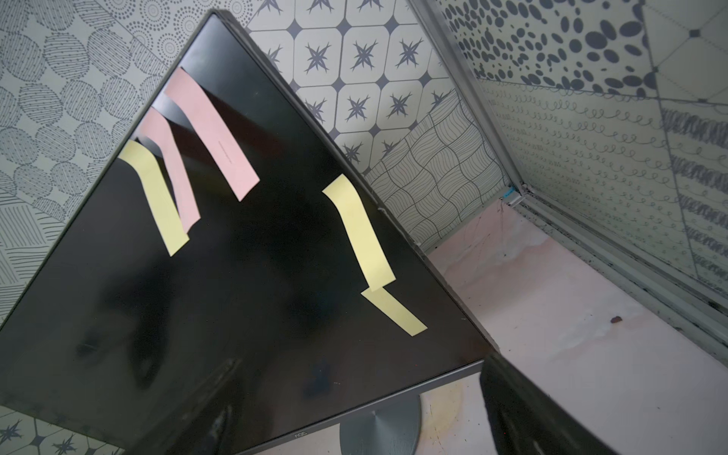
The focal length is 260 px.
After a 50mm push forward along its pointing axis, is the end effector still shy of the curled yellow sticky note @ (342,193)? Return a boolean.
true
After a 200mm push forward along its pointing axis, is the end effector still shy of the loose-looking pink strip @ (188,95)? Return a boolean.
false
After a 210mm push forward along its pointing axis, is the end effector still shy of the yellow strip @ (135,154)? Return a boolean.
false
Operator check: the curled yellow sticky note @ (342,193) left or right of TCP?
left
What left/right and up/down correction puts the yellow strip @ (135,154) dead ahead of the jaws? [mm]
left: 149, up: 51
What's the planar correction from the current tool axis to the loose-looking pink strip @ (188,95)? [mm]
left: 101, up: 83
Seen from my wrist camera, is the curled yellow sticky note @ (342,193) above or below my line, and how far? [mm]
up: 26
